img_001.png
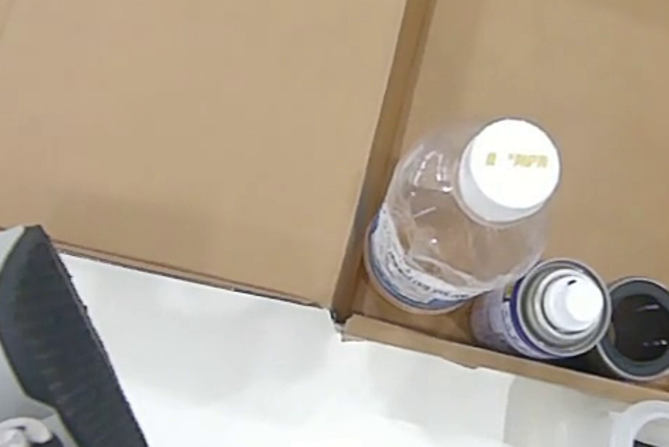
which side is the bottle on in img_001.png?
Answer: Right
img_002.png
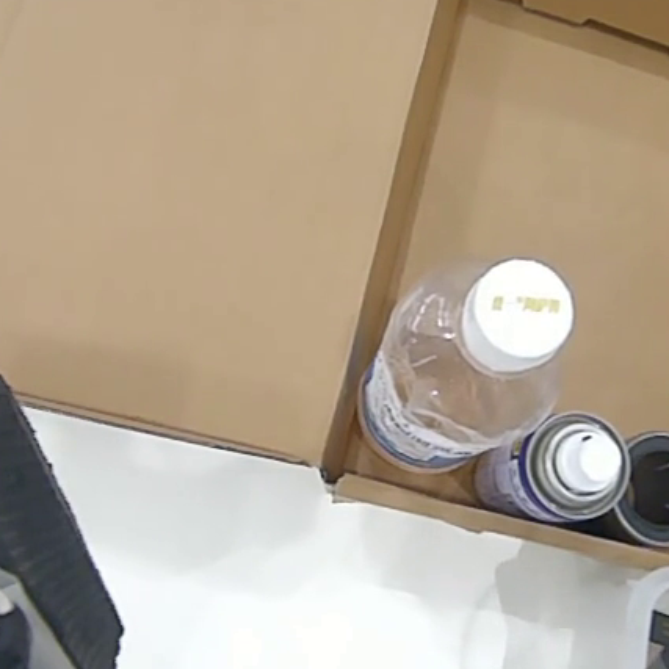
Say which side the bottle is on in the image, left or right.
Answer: Right
